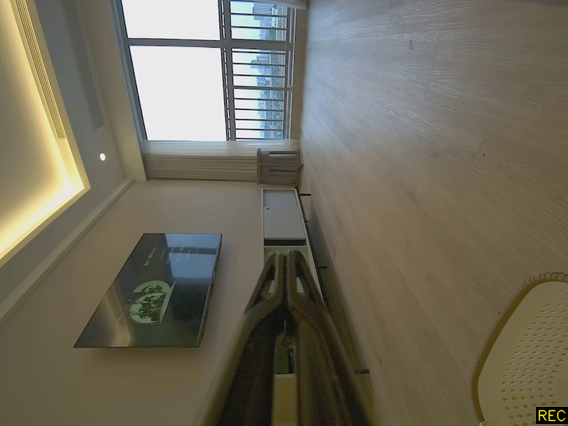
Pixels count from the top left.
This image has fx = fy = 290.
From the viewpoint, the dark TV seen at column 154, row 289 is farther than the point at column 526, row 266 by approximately one hundred sixty-two centimetres.
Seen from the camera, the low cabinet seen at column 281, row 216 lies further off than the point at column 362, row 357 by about ninety centimetres.
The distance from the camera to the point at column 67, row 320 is two hundred five centimetres.
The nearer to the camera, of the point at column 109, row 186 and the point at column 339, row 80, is the point at column 339, row 80.
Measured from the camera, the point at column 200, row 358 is one hundred eighty-one centimetres away.
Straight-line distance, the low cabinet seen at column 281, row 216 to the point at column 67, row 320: one hundred seventy-three centimetres.
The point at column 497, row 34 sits sixty-one centimetres from the camera.
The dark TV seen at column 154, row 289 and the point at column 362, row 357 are one hundred fifty-two centimetres apart.
